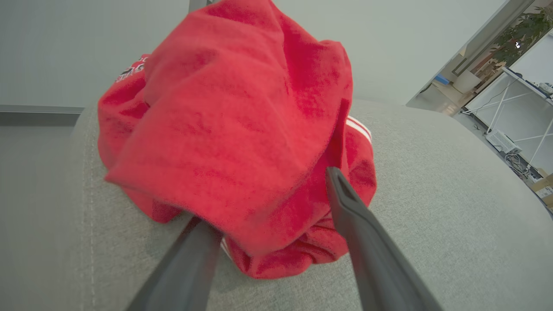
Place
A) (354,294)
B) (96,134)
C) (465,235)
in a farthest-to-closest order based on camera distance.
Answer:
1. (465,235)
2. (96,134)
3. (354,294)

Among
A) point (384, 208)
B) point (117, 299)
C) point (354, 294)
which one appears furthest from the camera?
point (384, 208)

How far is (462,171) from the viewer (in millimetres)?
371

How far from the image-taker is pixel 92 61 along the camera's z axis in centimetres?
41.9

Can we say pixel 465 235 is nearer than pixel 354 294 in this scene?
No

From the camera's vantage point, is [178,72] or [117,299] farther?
[117,299]

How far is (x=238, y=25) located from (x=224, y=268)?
0.479ft

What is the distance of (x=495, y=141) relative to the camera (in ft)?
8.00

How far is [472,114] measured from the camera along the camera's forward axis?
280.8cm

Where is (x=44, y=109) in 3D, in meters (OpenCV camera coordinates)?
(-0.520, -0.101, 0.448)

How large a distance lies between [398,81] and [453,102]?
9.852 feet

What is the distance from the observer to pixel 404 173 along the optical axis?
0.930 feet

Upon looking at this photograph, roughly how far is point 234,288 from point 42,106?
612 mm

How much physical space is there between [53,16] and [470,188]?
30.05 inches

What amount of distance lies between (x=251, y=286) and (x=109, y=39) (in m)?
0.52

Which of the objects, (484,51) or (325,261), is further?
(484,51)

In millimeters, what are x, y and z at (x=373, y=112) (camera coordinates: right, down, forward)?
(186, -80, 404)

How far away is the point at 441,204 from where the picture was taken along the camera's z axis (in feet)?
0.88

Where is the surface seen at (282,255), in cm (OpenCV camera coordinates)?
(0.4, 5.9, 12.4)

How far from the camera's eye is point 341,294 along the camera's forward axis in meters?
0.15

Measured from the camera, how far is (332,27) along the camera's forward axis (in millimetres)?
565

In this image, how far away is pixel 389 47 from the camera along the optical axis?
694 millimetres

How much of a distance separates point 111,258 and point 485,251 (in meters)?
0.38
